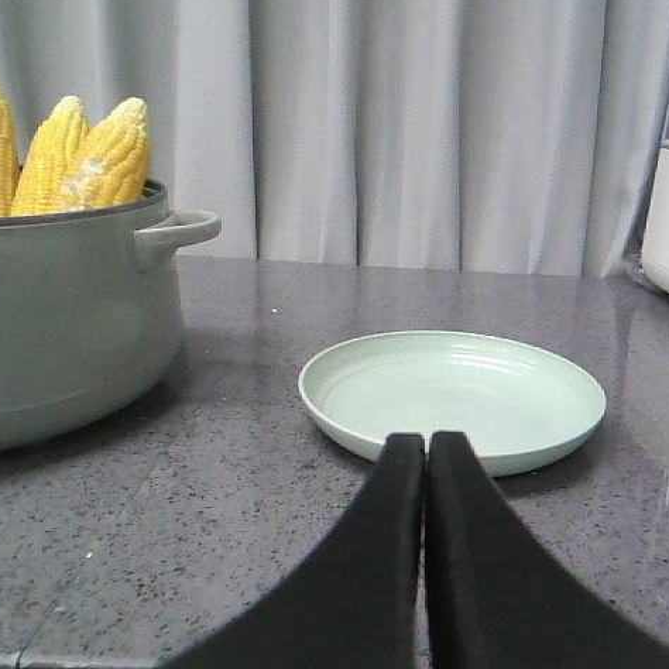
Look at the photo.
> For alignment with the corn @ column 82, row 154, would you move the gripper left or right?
left
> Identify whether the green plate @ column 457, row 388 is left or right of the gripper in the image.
right
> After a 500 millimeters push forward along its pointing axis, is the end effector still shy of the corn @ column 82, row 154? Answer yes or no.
no
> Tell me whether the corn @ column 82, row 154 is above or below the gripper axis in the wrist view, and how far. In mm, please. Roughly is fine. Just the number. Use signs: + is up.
2
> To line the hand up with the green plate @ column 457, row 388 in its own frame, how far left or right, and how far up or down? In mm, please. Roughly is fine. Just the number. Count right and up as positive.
[22, -161]
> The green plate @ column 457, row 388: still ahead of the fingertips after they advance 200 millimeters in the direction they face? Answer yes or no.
yes
